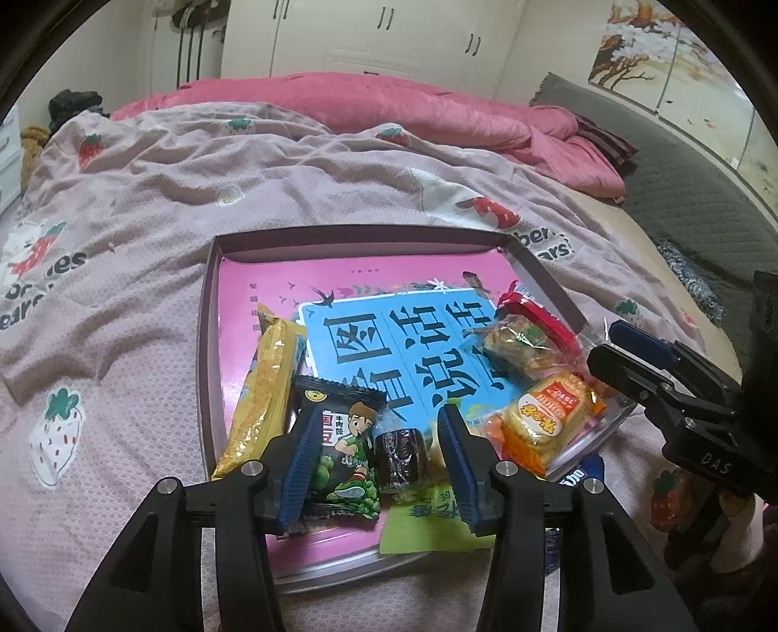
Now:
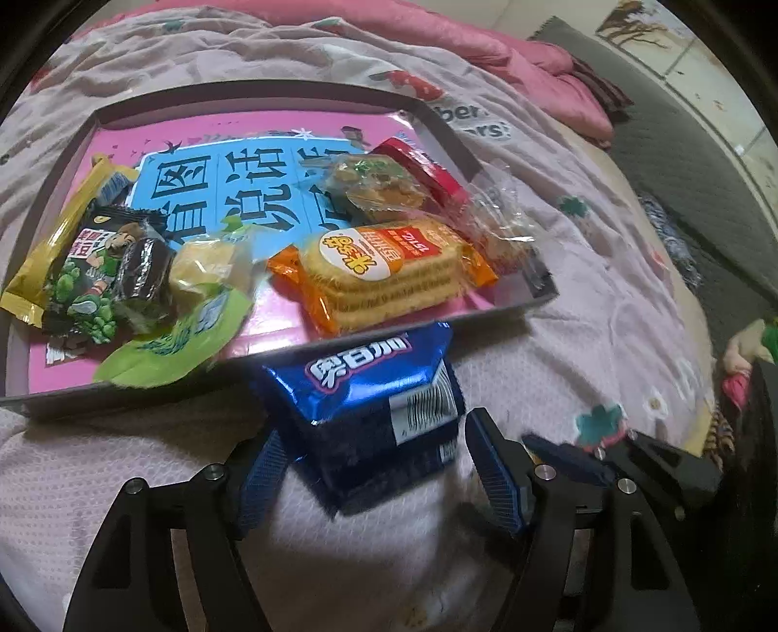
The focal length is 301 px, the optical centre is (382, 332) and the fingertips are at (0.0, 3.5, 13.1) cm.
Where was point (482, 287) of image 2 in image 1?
[597, 414]
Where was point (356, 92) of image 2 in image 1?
[464, 235]
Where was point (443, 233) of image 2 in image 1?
[573, 382]
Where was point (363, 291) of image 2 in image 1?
[550, 443]
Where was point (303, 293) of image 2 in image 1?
[511, 449]
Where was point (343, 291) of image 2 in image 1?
[542, 446]
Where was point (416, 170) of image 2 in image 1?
[543, 325]
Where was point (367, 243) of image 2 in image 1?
[544, 407]
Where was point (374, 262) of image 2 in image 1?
[554, 422]
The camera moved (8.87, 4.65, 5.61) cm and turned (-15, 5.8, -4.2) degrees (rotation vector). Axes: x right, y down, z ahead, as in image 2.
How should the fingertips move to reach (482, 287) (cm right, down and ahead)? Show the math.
Match in image 1: (597, 414)
Lens distortion: too large to triangulate
Depth ≈ 15.1 cm
Right of the camera ≈ 5.2 cm
Down from the camera ≈ -2.4 cm
From the fingertips = (right, down, depth) − fingertips = (5.2, -2.4, 15.1) − (0.0, 3.5, 13.1) = (5.2, -5.9, 2.0) cm
If I closed now, would that point be between the fingertips? no
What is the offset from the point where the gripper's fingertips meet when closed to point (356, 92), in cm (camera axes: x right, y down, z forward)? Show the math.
Match in image 1: (464, 235)
Lens distortion: too large to triangulate
Depth ≈ 20.3 cm
Right of the camera ≈ -2.4 cm
Down from the camera ≈ -21.3 cm
From the fingertips = (right, down, depth) − fingertips = (-2.4, -21.3, 20.3) − (0.0, 3.5, 13.1) = (-2.4, -24.8, 7.2) cm
If I closed now, would that point be between the fingertips? no
